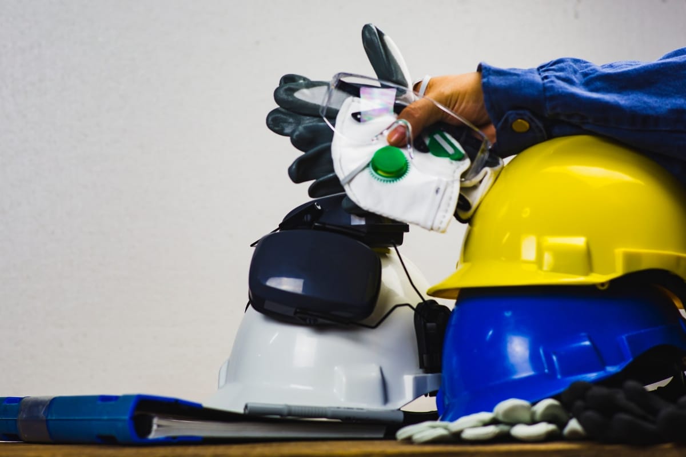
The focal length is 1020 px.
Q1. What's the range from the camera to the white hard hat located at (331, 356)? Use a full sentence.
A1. Along the camera's viewing axis, the white hard hat located at (331, 356) is 38.3 inches out.

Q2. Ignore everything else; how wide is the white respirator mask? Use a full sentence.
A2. The white respirator mask is approximately 4.8 inches in width.

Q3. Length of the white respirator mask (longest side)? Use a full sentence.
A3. From one end to the other, the white respirator mask is roughly 6.9 inches.

